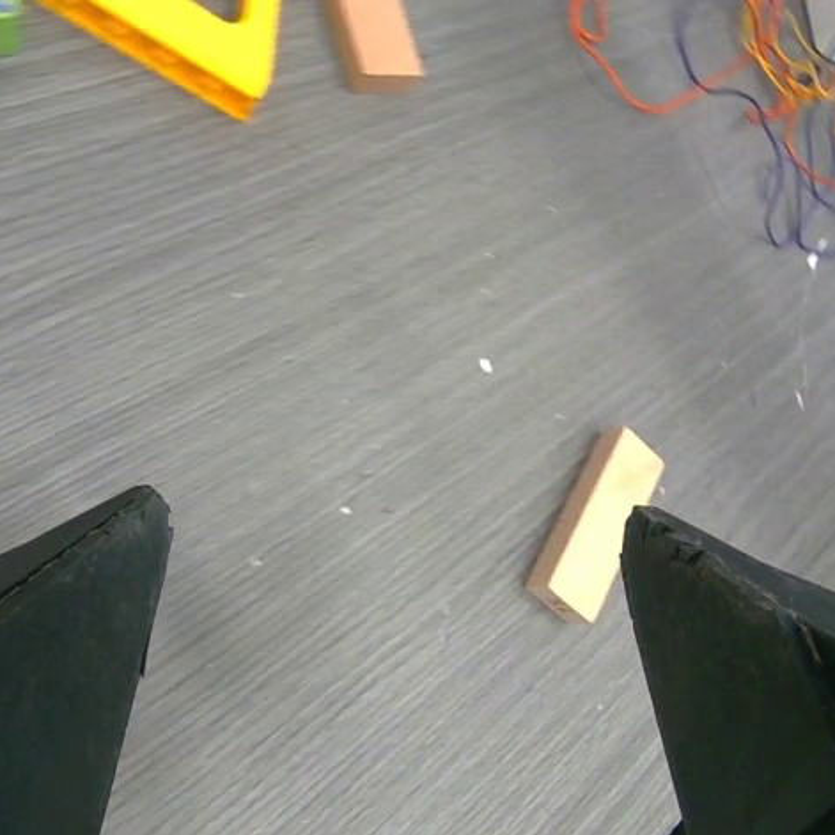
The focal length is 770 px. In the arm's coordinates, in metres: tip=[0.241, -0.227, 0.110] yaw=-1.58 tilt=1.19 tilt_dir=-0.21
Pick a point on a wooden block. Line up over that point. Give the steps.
Wooden block: at (573, 571)
Going straight down, the gripper lands at: (250, 563)
Error right in the image ≈ 0.114 m
Error up in the image ≈ 0.001 m
Image right, in the arm's axes = (cos(yaw), sin(yaw)) = (cos(-1.58), sin(-1.58)) = (-0.009, -1.000)
Image up, in the arm's axes = (-sin(yaw), cos(yaw)) = (1.000, -0.009)
Move = error right × image right + error up × image up = 0.114 × (-0.009, -1.000) + 0.001 × (1.000, -0.009) = (0.000, -0.114) m
Goal = tip + move = (0.241, -0.227) + (0.000, -0.114) = (0.241, -0.341) m
Distance to move = √(0.000² + (-0.114)²) = 0.114 m
Lined up before moving (within 0.02 m)? 0.114 ≥ 0.02, so no
